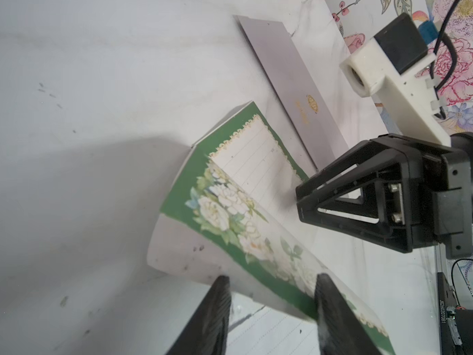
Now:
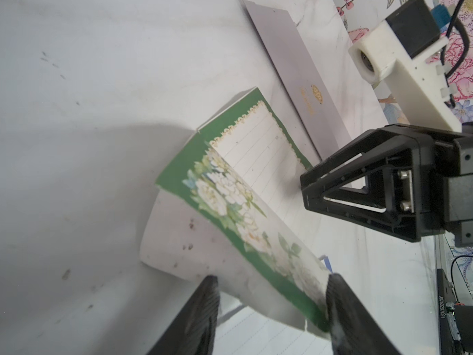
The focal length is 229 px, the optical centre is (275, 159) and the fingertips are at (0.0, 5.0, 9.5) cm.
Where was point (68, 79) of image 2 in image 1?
[65, 108]
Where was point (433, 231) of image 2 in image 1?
[425, 243]
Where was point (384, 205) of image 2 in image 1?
[378, 216]
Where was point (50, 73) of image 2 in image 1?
[47, 103]
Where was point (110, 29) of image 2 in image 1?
[104, 55]
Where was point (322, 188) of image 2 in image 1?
[316, 200]
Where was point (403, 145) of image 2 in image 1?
[392, 159]
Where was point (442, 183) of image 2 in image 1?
[431, 197]
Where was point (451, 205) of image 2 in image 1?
[440, 218]
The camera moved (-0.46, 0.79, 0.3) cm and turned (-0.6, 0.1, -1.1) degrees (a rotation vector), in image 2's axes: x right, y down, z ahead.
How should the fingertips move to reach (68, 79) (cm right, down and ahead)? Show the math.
Match in image 1: (65, 108)
Lens distortion: small, but non-square pixels can throw off triangulation
Depth: about 9.8 cm
Right of the camera: about -8.9 cm
Down from the camera: about -3.2 cm
Offset = (right, down, depth) - fingertips = (-8.9, -3.2, 9.8) - (0.0, 5.0, 9.5) = (-8.9, -8.2, 0.3) cm
Would closing now pinch that exact spot? no
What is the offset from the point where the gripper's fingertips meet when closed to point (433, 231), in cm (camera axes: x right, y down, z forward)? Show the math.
Match in image 1: (425, 243)
Lens distortion: small, but non-square pixels can throw off triangulation
Depth: about 14.6 cm
Right of the camera: about 10.1 cm
Down from the camera: about 4.3 cm
Offset = (right, down, depth) - fingertips = (10.1, 4.3, 14.6) - (0.0, 5.0, 9.5) = (10.1, -0.7, 5.1) cm
Would closing now pinch that exact spot? no
